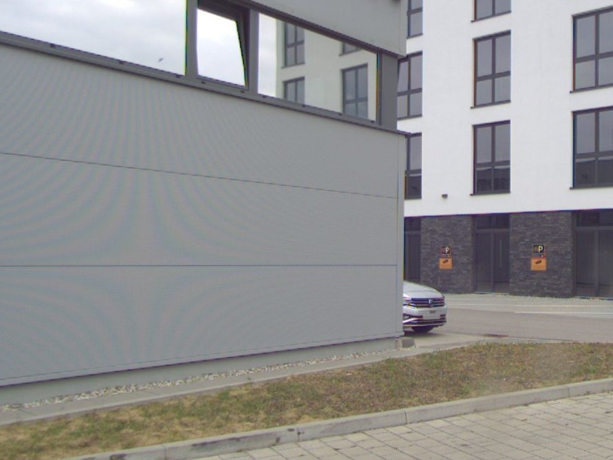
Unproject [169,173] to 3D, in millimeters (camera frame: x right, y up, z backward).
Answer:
(-1482, 599, -7921)

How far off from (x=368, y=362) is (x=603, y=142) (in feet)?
55.0

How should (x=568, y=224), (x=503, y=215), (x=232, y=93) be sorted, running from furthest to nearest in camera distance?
1. (x=503, y=215)
2. (x=568, y=224)
3. (x=232, y=93)

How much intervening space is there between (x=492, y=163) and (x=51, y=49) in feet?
66.4

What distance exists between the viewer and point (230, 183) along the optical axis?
851cm

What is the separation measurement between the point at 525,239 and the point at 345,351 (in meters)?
15.4

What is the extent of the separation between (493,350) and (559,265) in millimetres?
14735

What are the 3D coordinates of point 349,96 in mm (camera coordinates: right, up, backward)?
(1947, 5605, -30120)

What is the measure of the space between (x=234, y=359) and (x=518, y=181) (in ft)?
57.3

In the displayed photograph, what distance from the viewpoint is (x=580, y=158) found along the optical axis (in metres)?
22.2

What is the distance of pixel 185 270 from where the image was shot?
8.09 meters

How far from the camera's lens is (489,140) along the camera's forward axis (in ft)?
81.0

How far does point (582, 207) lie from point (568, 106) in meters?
3.34

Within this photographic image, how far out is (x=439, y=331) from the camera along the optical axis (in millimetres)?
12620

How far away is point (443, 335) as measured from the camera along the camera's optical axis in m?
11.9

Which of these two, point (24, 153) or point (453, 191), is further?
point (453, 191)

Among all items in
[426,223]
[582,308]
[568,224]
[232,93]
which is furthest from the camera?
[426,223]

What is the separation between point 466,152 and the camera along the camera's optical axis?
2533cm

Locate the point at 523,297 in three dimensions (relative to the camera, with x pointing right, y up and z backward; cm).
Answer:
(664, -199, -2011)

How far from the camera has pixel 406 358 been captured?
8512 millimetres

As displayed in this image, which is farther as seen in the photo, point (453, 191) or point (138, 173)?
point (453, 191)

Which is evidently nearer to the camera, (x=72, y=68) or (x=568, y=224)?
(x=72, y=68)

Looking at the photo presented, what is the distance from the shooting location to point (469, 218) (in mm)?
25196
